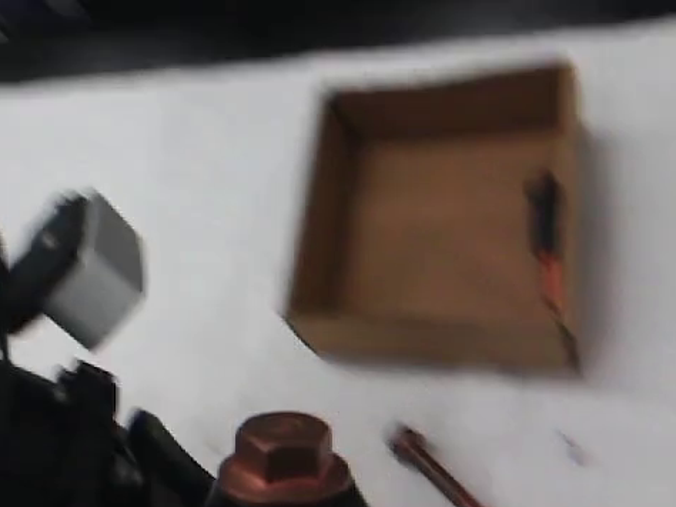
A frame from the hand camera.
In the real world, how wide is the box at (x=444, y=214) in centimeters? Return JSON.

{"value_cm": 15.5}

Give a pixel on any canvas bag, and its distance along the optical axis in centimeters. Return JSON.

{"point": null, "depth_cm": null}

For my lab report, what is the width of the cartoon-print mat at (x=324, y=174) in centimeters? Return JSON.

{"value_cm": null}

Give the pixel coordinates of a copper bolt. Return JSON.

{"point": [283, 459]}

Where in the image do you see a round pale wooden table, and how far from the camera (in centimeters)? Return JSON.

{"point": null, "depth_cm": null}

